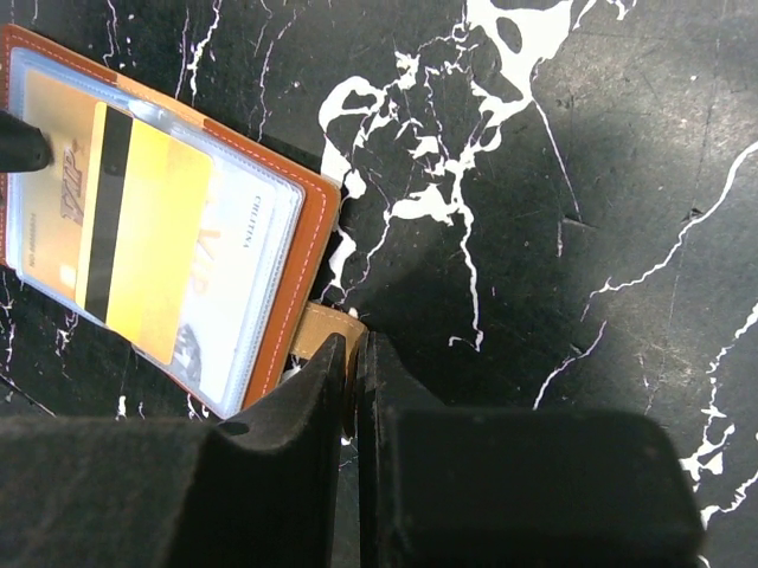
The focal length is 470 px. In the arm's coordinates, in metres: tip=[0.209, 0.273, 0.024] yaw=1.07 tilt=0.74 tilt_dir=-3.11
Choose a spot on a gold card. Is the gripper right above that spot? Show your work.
Gold card: at (56, 107)
Where the gripper would land: (361, 335)
Offset right in the picture ≈ -0.118 m
Offset up in the picture ≈ 0.074 m
Picture right, in the arm's axes = (cos(yaw), sin(yaw)) = (cos(1.07), sin(1.07)) = (0.480, 0.877)
Picture up, in the arm's axes = (-sin(yaw), cos(yaw)) = (-0.877, 0.480)
Move = offset right × picture right + offset up × picture up = -0.118 × (0.480, 0.877) + 0.074 × (-0.877, 0.480) = (-0.122, -0.068) m
Target = tip + move = (0.209, 0.273) + (-0.122, -0.068) = (0.087, 0.205) m
Length of the move = √((-0.122)² + (-0.068)²) = 0.140 m
Lined up (within 0.02 m)? 0.140 ≥ 0.02, so no
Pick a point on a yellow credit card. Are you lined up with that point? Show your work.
Yellow credit card: at (148, 178)
Where the gripper would land: (361, 335)
Offset right in the picture ≈ -0.076 m
Offset up in the picture ≈ 0.050 m
Picture right, in the arm's axes = (cos(yaw), sin(yaw)) = (cos(1.07), sin(1.07)) = (0.480, 0.877)
Picture up, in the arm's axes = (-sin(yaw), cos(yaw)) = (-0.877, 0.480)
Move = offset right × picture right + offset up × picture up = -0.076 × (0.480, 0.877) + 0.050 × (-0.877, 0.480) = (-0.080, -0.043) m
Target = tip + move = (0.209, 0.273) + (-0.080, -0.043) = (0.129, 0.230) m
Length of the move = √((-0.080)² + (-0.043)²) = 0.091 m
Lined up (within 0.02 m)? 0.091 ≥ 0.02, so no
